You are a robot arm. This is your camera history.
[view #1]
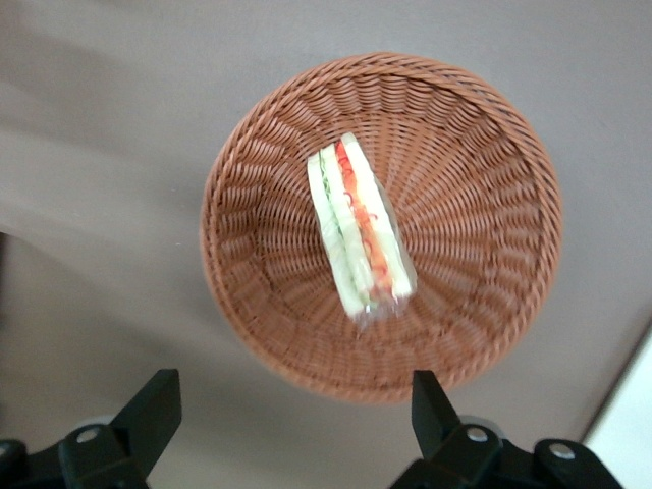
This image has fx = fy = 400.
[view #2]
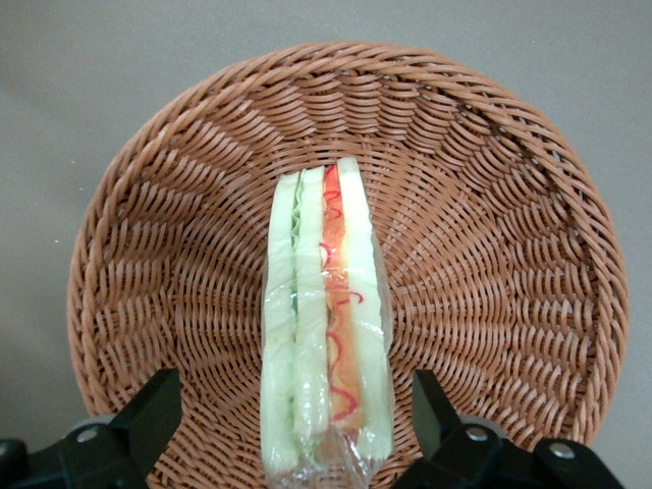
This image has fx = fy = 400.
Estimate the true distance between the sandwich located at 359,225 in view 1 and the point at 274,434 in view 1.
Around 29.3 cm.
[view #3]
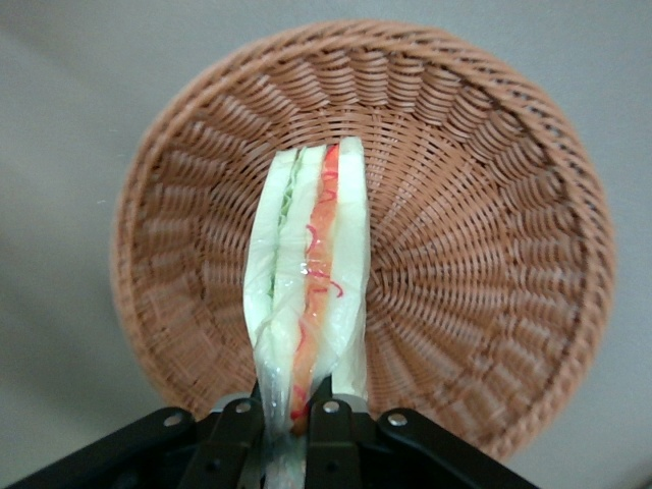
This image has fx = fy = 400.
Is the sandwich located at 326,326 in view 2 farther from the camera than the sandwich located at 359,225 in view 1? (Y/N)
N.
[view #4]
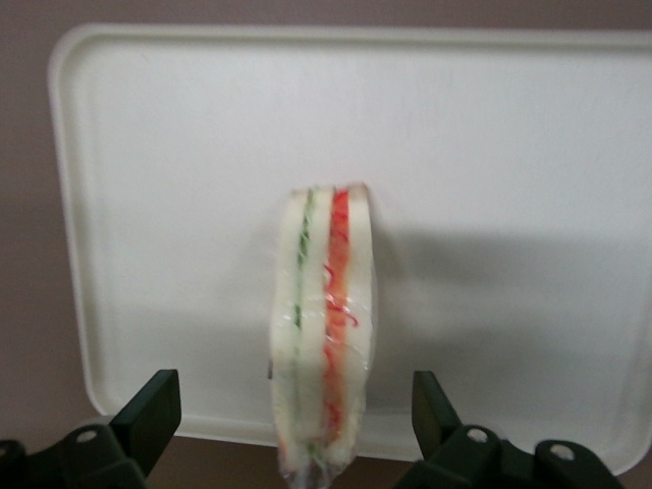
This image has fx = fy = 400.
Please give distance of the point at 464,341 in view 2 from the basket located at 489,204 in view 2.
Around 8.7 cm.
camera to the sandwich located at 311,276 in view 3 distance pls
Around 16.1 cm.
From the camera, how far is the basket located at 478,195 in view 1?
Around 34.9 cm.
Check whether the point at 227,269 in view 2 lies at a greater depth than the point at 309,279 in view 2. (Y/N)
Y.
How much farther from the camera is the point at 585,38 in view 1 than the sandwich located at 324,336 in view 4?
15.0 cm.
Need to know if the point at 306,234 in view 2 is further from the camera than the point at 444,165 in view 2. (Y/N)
N.
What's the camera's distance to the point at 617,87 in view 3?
Around 24.7 cm.
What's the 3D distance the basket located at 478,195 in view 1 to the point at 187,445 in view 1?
Around 41.7 cm.
